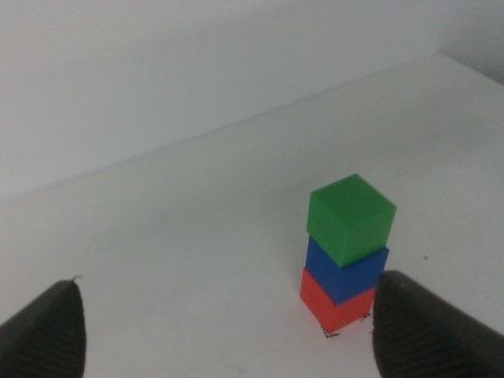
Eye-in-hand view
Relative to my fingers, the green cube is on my right.
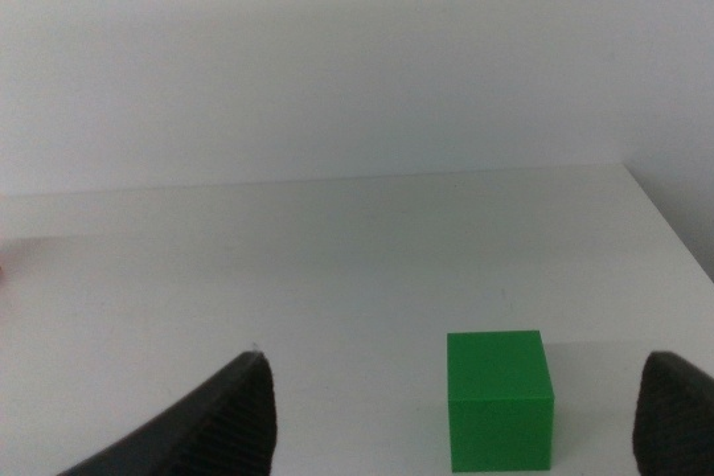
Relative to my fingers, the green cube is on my right.
